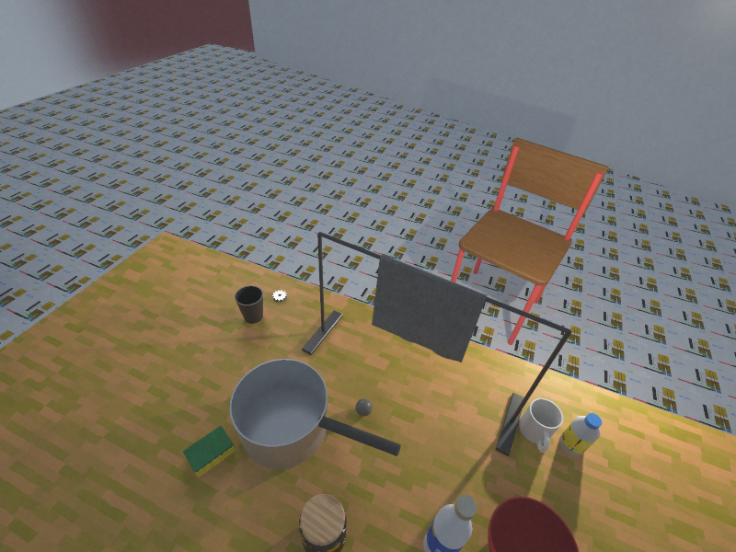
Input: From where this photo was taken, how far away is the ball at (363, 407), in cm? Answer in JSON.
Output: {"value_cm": 90.5}
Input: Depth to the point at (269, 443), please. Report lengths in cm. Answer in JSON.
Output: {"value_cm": 86.6}
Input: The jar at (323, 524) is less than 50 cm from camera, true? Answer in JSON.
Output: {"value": false}
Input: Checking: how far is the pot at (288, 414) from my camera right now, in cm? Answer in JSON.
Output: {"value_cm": 91.8}
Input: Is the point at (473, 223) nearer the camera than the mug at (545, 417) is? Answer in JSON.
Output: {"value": false}
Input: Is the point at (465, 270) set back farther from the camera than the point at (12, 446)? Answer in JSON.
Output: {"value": true}
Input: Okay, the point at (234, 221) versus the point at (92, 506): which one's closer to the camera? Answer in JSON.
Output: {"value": "point at (92, 506)"}
